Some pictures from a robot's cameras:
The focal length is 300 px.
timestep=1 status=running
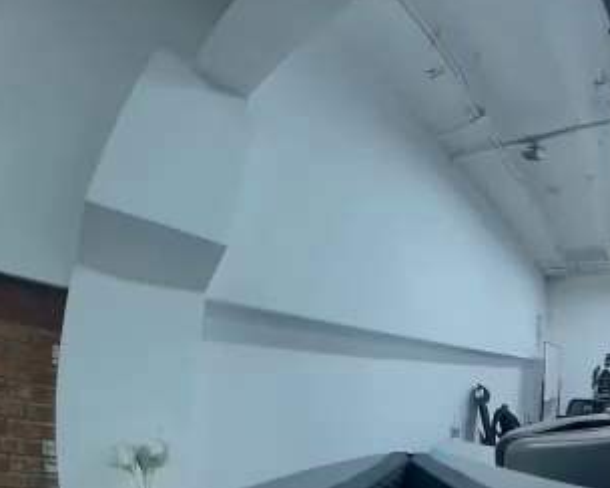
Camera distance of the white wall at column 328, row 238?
1.28 m
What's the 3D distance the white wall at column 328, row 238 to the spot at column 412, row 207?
0.65 m
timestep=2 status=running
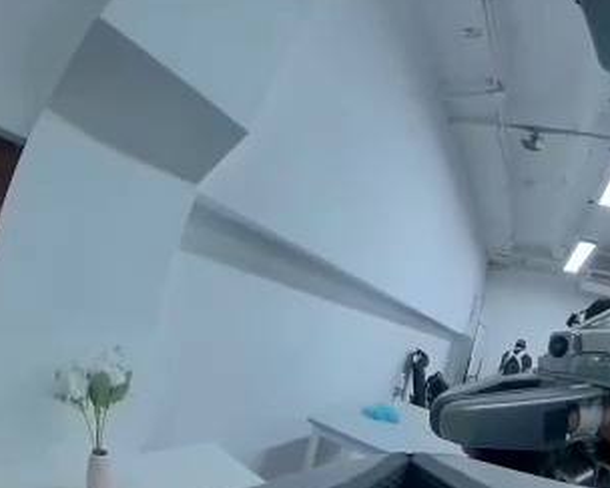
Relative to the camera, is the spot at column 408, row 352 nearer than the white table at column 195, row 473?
nope
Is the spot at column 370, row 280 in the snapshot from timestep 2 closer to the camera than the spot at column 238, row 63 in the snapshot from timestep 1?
nope
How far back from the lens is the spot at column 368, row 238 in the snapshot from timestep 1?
1.41 m
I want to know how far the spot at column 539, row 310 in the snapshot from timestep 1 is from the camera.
2.86 m
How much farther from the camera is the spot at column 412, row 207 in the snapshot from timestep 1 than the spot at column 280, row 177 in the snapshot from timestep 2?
0.68 m
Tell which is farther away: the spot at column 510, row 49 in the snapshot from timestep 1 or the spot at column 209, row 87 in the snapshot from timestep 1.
the spot at column 510, row 49 in the snapshot from timestep 1
